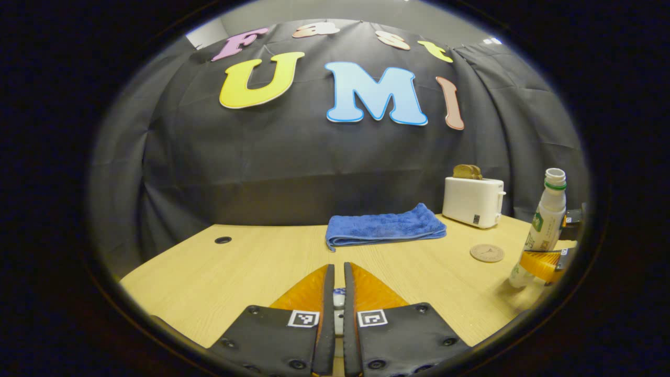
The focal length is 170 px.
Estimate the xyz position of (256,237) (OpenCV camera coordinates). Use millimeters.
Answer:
(-243, 158, 455)

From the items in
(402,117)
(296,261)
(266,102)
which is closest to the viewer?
(296,261)

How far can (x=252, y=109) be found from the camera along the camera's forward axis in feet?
1.50

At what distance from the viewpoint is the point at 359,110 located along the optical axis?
1.615 feet

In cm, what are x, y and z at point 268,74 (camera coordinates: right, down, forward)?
(-26.2, -51.7, 44.9)

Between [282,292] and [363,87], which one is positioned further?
[363,87]

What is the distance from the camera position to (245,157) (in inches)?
18.87

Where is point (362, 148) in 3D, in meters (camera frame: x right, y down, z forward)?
(0.085, -0.161, 0.514)

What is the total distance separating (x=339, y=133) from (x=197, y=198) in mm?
598

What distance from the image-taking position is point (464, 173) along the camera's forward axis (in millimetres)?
449

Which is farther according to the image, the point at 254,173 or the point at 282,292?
the point at 254,173

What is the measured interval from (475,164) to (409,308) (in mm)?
846

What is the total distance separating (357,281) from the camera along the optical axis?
0.11 metres

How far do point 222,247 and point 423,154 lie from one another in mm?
739

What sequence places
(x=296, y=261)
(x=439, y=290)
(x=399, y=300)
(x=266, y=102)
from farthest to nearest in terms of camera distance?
1. (x=266, y=102)
2. (x=296, y=261)
3. (x=439, y=290)
4. (x=399, y=300)

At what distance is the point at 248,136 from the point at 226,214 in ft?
1.10

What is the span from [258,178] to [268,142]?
0.14 meters

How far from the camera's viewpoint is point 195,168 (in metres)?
0.45

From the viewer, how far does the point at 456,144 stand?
0.55m

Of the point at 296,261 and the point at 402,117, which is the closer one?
the point at 296,261

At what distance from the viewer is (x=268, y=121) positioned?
470 mm

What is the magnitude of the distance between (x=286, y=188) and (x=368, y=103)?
1.402 feet

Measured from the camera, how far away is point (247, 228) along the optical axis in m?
0.53
